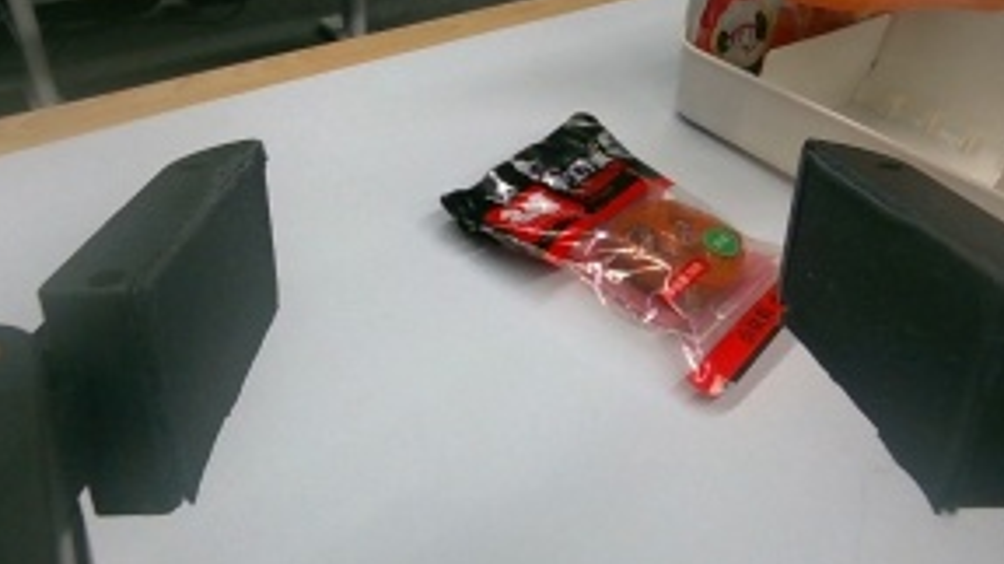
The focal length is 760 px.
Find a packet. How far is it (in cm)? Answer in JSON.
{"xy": [634, 246], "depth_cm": 33.7}
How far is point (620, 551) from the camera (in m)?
0.24
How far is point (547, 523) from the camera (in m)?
0.25
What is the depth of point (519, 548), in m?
0.24
